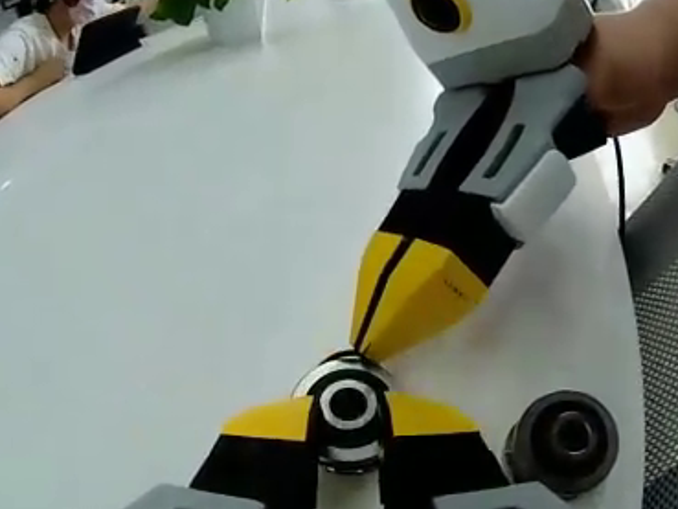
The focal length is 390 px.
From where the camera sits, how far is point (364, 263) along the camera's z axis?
0.159 meters

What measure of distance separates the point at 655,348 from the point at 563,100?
14.3 cm

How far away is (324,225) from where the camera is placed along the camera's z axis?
23.3 cm

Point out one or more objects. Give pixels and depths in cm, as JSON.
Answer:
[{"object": "wheel", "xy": [348, 401], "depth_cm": 13.2}]

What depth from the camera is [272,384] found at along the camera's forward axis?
6.22 inches

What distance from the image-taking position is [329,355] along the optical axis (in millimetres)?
166

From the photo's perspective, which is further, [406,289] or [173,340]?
[173,340]

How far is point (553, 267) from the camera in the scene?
0.190m

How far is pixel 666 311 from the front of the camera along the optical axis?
0.157 m

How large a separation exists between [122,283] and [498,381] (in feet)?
0.682

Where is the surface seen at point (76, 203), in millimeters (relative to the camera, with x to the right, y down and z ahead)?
(-231, -39, 283)

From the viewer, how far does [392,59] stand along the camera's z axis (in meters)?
0.491

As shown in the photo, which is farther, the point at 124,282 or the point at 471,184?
the point at 124,282

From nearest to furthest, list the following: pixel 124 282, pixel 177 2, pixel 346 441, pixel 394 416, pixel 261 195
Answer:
1. pixel 394 416
2. pixel 346 441
3. pixel 124 282
4. pixel 261 195
5. pixel 177 2

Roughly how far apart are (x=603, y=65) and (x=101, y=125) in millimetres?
524

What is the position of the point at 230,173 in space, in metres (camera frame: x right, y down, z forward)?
(-0.085, -0.061, 0.289)

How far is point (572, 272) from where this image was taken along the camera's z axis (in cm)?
18.6

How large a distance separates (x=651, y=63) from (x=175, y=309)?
273 mm
